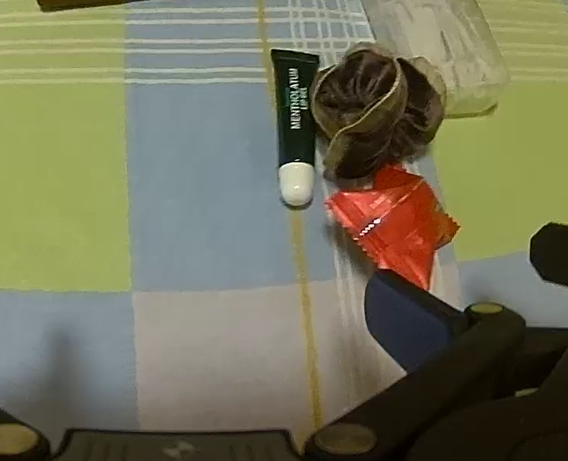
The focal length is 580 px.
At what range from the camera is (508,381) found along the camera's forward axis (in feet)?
0.31

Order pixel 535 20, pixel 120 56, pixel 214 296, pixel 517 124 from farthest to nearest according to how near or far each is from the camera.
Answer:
pixel 535 20
pixel 517 124
pixel 120 56
pixel 214 296

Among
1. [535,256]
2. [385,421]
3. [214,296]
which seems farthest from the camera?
[214,296]

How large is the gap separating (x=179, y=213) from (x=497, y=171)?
0.528 feet

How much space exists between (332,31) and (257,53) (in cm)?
4.4

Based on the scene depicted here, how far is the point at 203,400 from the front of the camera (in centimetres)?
21.5

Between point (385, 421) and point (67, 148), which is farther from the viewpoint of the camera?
point (67, 148)

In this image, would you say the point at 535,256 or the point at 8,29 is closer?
the point at 535,256

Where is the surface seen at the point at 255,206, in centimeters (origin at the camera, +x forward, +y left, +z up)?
(24.5, 1.2, 1.0)

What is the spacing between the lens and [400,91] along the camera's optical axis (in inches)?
8.43

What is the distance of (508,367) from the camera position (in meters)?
0.09

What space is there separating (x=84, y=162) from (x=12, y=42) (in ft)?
0.25

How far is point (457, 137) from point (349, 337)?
0.12 m

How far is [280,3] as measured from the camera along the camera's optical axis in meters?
0.28

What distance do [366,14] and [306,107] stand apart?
0.08m

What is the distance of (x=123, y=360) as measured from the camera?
21.2 centimetres

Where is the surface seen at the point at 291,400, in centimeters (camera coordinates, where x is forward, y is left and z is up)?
(22.3, -0.5, -6.7)

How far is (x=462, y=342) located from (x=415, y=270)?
0.12m

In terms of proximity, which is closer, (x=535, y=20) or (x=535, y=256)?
(x=535, y=256)

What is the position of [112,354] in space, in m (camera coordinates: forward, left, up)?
(0.212, 0.064, -0.049)

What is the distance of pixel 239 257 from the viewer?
9.31 inches

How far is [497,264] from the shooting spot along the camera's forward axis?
0.865 ft

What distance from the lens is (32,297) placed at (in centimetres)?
21.0
